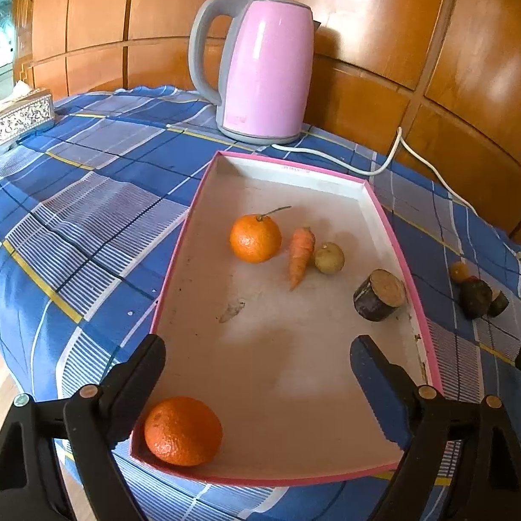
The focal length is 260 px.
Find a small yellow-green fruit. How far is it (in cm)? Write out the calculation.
Position in the image: (329, 259)
Opposite edges: (329, 242), (329, 275)
Span in pixels = 275 - 242 = 33 px
Physical span: about 2.7 cm
Distance from the camera = focal length * physical span / span in pixels = 260 * 2.7 / 33 = 21.3 cm
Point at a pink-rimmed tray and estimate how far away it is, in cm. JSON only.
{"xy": [179, 265], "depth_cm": 18.1}
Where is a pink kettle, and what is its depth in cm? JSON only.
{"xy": [263, 68], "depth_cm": 28.7}
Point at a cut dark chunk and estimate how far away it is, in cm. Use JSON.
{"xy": [379, 295], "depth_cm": 17.7}
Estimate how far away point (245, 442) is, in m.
0.124
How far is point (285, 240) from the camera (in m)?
0.236
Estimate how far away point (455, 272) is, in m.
0.255
